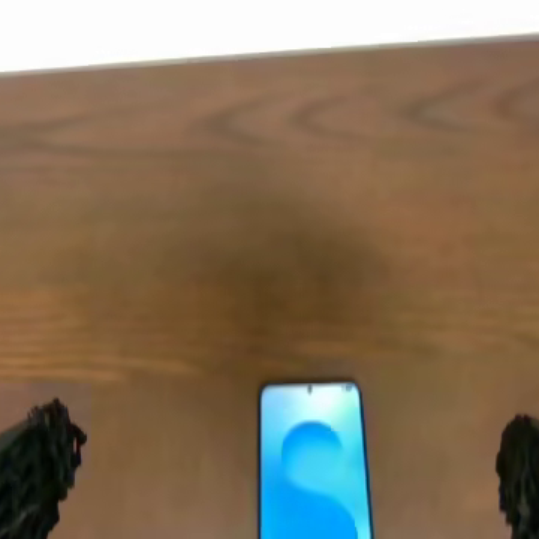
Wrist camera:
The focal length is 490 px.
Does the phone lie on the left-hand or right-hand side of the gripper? Right
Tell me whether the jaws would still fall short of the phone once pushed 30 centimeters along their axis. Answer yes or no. No
